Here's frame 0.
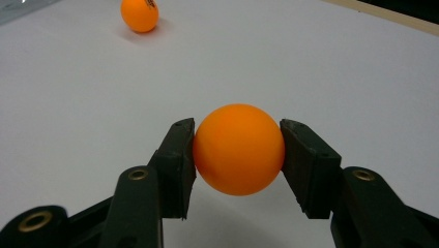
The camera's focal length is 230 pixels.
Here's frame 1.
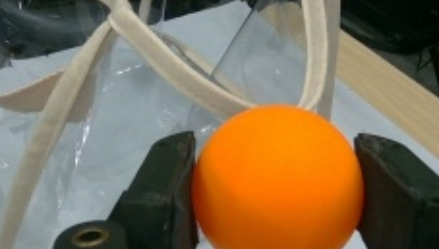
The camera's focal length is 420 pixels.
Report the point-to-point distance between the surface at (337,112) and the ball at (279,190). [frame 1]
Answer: about 0.34 m
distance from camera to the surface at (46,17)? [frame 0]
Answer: about 0.27 m
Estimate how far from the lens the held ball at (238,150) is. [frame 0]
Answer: about 0.08 m
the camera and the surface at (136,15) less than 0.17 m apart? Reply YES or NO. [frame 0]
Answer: NO
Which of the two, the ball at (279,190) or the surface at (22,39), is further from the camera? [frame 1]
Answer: the surface at (22,39)
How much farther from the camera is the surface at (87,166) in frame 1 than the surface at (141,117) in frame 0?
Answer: 0.16 m
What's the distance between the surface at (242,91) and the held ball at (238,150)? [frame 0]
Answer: about 0.13 m
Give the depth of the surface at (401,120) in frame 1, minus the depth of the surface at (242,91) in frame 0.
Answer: 0.22 m
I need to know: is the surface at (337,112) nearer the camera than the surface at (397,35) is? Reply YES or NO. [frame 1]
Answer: YES
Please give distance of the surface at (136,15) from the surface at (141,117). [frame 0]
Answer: about 0.12 m
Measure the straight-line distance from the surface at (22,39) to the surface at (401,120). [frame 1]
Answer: about 0.36 m
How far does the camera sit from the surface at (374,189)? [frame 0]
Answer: about 0.06 m
